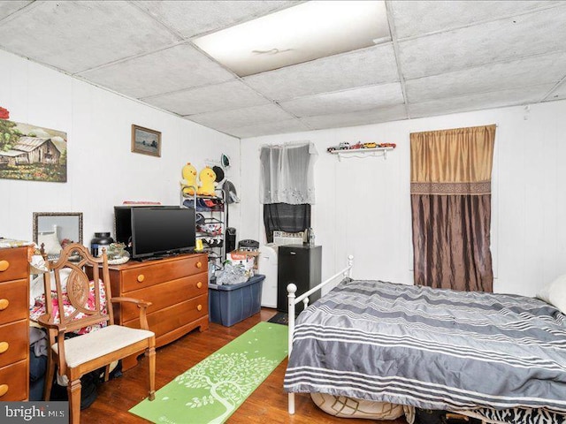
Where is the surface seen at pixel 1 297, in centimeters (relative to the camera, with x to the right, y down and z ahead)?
(-150, 45, 160)

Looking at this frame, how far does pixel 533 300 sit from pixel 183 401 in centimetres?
290

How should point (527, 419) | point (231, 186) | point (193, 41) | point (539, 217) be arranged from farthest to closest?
point (231, 186) > point (539, 217) > point (193, 41) > point (527, 419)

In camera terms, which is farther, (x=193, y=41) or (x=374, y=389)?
(x=193, y=41)

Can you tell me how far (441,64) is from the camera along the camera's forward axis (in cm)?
237

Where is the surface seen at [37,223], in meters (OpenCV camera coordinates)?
(-1.92, 0.09, 2.36)

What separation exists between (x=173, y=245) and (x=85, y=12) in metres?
2.04

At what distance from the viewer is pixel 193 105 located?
10.8 ft

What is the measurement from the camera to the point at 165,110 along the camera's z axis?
3496 millimetres

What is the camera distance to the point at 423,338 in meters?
1.78

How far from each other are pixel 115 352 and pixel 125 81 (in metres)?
2.22

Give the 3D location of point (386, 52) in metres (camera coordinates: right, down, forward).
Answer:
(0.75, -1.16, 2.20)

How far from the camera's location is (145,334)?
214 centimetres

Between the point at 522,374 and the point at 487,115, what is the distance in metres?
2.91

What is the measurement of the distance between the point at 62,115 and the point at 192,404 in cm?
251

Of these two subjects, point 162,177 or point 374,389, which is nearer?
point 374,389

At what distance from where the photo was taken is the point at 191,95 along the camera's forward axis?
9.93ft

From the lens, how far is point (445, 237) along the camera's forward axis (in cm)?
352

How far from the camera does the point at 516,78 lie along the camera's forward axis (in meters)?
2.61

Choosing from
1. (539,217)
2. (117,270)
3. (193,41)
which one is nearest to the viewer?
(193,41)

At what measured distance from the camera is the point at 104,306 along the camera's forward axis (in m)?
2.41

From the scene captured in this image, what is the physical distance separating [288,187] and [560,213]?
308cm
